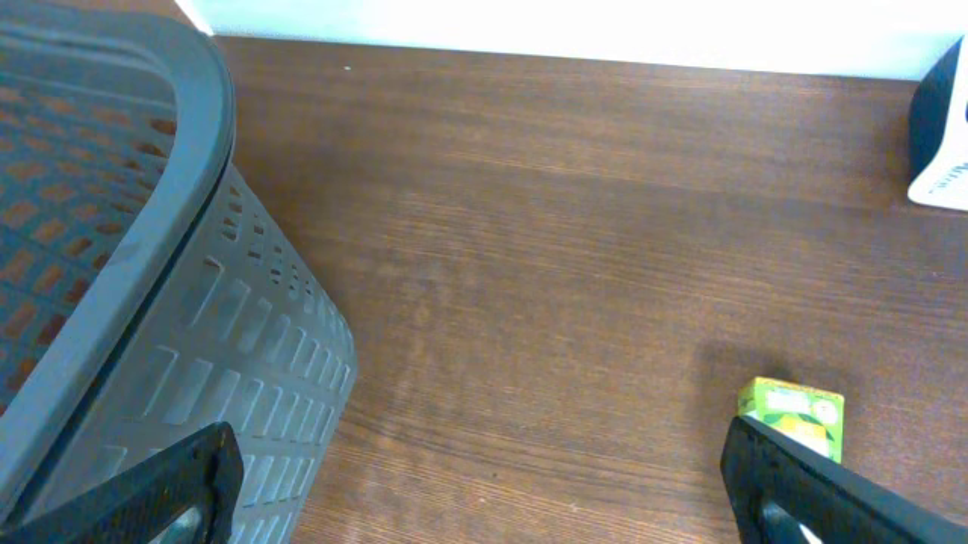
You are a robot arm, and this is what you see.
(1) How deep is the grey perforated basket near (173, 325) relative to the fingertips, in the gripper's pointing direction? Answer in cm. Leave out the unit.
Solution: 7.6
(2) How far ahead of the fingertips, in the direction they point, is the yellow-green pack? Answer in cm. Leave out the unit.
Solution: 17.7
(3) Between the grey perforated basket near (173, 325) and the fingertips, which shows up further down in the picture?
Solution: the fingertips
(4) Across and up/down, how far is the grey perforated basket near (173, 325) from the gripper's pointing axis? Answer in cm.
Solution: left 11.0, down 2.1
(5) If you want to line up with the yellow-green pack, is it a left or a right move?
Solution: right
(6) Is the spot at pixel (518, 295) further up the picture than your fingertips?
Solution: yes
